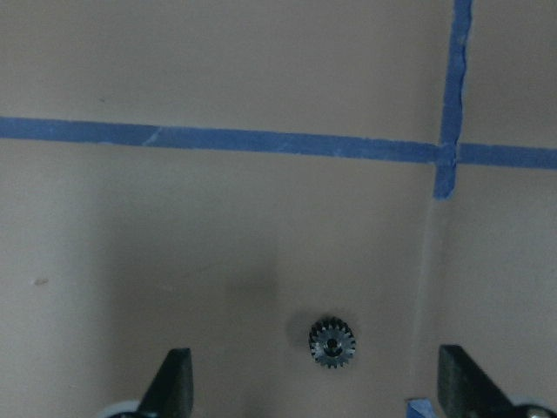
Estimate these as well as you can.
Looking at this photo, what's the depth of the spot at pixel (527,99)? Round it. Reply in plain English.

The picture puts the spot at pixel (527,99) at a depth of 17 cm.

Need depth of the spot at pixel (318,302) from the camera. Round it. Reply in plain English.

The depth at the spot at pixel (318,302) is 18 cm.

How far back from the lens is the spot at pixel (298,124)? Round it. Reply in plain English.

In this image, the depth of the spot at pixel (298,124) is roughly 17 cm.

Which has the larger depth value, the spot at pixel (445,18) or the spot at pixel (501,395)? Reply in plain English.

Comparing the spot at pixel (445,18) with the spot at pixel (501,395), the object at greater depth is the spot at pixel (445,18).

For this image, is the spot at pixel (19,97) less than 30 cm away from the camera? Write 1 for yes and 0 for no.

1

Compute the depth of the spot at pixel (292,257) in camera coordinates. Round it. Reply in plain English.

The spot at pixel (292,257) sits 18 cm from the camera.

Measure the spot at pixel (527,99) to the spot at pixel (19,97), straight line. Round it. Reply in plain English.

Between the spot at pixel (527,99) and the spot at pixel (19,97), the distance is 21 cm.

